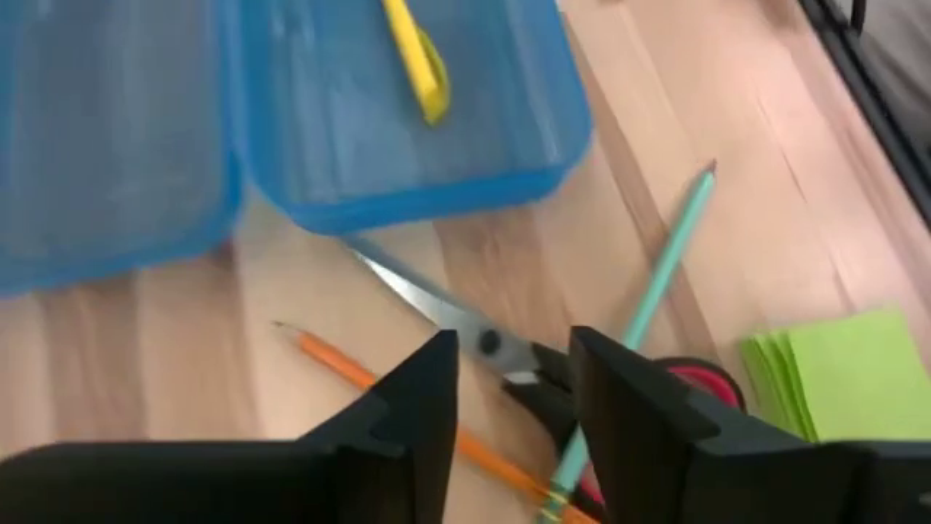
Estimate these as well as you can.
Which side of the orange pencil at (314, 347) would you tap to send it toward the middle of the picture, right or left? Answer in JSON.
=> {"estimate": "left"}
Would the orange pencil at (314, 347) get closer to the centre if the camera's view shifted left? Answer in JSON.
=> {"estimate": "yes"}
